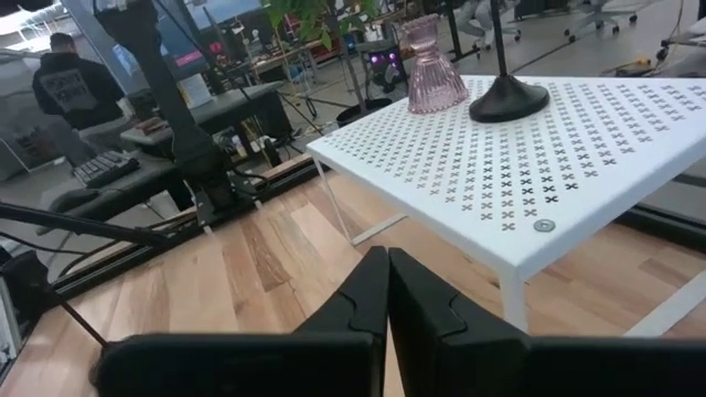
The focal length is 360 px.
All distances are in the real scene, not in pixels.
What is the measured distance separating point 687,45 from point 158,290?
416.3 centimetres

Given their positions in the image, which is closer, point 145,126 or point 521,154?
point 521,154

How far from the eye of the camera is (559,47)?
3.999 metres

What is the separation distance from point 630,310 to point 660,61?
3.693m

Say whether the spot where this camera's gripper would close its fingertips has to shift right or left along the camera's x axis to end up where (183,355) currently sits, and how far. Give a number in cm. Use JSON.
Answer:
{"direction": "left", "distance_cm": 2.7}

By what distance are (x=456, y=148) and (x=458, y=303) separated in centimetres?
24.5

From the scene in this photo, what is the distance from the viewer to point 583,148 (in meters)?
0.233

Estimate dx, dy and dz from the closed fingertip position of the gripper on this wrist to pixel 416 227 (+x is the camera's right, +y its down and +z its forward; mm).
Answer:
(75, 18, 386)

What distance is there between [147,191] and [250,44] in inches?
150.00

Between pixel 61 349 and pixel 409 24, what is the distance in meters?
0.644

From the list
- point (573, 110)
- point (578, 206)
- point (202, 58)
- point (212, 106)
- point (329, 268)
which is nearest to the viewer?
point (578, 206)

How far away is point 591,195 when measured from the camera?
0.190 m

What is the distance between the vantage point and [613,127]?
0.798ft

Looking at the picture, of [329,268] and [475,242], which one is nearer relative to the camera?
[475,242]

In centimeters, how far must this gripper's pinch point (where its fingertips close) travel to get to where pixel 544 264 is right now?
10.4

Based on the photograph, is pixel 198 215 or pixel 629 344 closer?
pixel 629 344

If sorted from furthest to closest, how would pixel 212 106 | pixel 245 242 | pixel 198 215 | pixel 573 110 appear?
1. pixel 212 106
2. pixel 198 215
3. pixel 245 242
4. pixel 573 110

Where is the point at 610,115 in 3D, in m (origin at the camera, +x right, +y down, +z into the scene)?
(0.188, -0.063, 0.260)

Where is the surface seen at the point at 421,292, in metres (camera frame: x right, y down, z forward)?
(0.014, 0.019, 0.074)

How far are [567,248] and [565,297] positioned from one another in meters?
0.182

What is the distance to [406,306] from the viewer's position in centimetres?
7.7

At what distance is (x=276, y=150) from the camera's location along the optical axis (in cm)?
180.0

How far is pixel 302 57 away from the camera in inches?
185.98

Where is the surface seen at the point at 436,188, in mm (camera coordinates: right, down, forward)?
(57, -9, 250)

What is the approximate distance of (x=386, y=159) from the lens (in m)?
0.322

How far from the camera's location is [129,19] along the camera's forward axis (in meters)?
0.592

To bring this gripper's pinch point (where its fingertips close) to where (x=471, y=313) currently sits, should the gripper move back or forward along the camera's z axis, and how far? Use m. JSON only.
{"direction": "back", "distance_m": 0.045}
